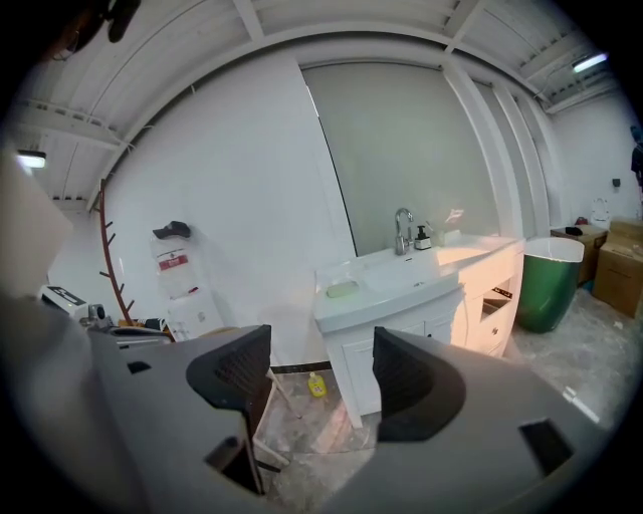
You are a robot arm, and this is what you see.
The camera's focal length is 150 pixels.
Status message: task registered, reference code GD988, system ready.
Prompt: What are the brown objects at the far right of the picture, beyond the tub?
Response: They are cardboard boxes.

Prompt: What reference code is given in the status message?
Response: The reference code given in the status message is GD988.

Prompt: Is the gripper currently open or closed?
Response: The gripper is open, with a clear gap between its two jaws.

Prompt: How far does the spot at pixel [439, 195] lie from the point of view of this shot, in meters? Format: JSON
Response: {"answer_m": 0.962}

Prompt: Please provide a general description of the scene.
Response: The photo shows a bright, white-walled room viewed through a wide-angle lens, with a gripper in the foreground. A white vanity with a washbasin and a metal faucet stands near the centre, beneath a large pale panel. To the right are a green tub with a white interior and some cardboard boxes on a grey floor.

